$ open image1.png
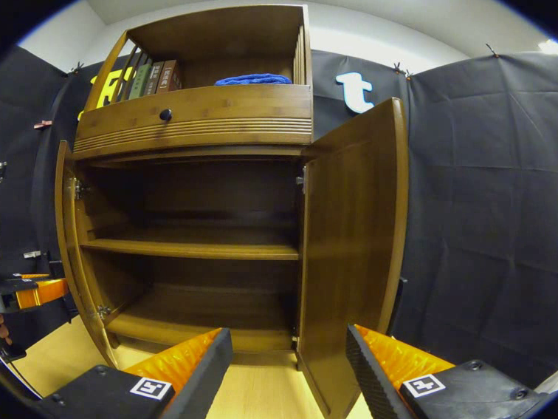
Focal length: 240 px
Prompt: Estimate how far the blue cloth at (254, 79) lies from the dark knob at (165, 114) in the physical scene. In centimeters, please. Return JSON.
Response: {"value_cm": 23.8}

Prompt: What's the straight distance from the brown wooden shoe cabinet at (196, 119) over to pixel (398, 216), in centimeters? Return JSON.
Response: {"value_cm": 39.0}

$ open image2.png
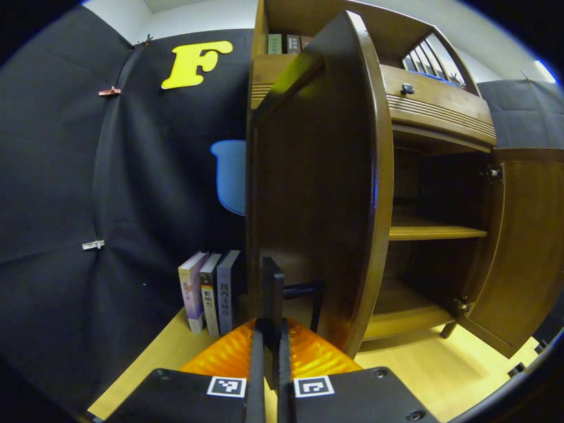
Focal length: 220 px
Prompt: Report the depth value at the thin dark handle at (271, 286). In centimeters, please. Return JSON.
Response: {"value_cm": 10.9}

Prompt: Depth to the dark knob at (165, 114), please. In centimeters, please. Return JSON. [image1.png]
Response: {"value_cm": 37.3}

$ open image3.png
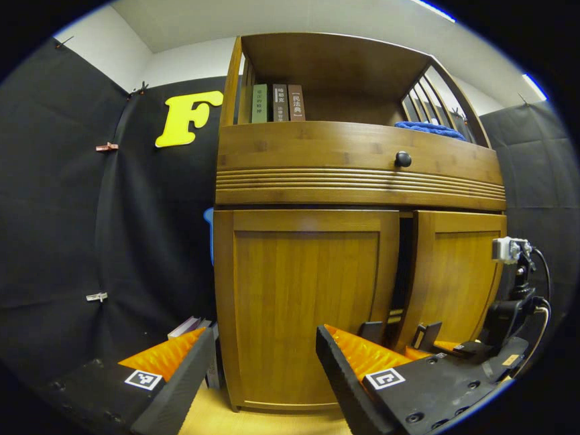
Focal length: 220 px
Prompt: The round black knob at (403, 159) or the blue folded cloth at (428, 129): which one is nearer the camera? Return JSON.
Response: {"value": "round black knob"}

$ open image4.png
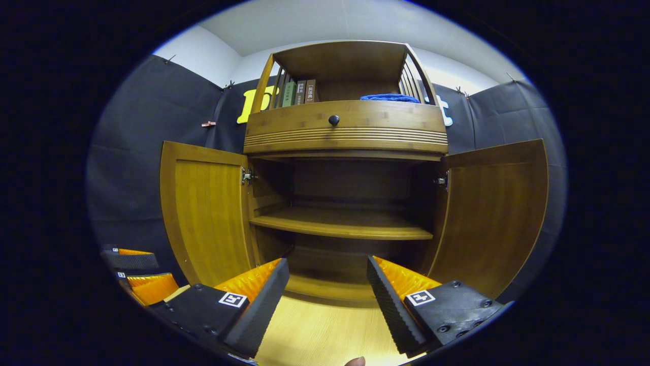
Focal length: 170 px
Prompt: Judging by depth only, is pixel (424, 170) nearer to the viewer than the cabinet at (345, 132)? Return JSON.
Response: {"value": false}

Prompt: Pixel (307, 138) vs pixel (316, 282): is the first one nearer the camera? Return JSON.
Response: {"value": true}

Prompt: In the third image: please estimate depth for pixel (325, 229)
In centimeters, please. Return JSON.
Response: {"value_cm": 29.9}

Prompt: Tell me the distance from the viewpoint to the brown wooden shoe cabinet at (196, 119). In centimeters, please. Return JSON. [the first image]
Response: {"value_cm": 39.3}

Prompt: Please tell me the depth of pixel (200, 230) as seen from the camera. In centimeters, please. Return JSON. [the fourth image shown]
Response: {"value_cm": 25.2}

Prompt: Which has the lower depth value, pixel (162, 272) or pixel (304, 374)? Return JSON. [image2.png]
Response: {"value": "pixel (304, 374)"}

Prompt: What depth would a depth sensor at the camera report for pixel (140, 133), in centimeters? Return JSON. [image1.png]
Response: {"value_cm": 38.6}

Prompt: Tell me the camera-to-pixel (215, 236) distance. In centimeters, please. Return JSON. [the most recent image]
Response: {"value_cm": 29.4}

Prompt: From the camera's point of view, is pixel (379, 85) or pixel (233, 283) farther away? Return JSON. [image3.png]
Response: {"value": "pixel (379, 85)"}

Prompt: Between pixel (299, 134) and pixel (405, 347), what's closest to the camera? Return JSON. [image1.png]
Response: {"value": "pixel (405, 347)"}

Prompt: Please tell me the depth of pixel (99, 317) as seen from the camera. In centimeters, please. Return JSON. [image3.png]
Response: {"value_cm": 52.4}

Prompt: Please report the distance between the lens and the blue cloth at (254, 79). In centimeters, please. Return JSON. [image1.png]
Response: {"value_cm": 48.4}

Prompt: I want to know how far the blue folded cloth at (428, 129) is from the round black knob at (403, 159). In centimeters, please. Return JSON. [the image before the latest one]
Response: {"value_cm": 22.6}

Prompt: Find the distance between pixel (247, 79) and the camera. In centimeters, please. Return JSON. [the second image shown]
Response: {"value_cm": 70.3}

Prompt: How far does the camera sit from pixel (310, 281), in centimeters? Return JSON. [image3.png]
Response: {"value_cm": 30.2}

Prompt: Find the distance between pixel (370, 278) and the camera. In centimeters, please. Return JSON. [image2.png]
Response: {"value_cm": 10.2}

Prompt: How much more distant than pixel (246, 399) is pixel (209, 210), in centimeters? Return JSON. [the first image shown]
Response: {"value_cm": 41.3}

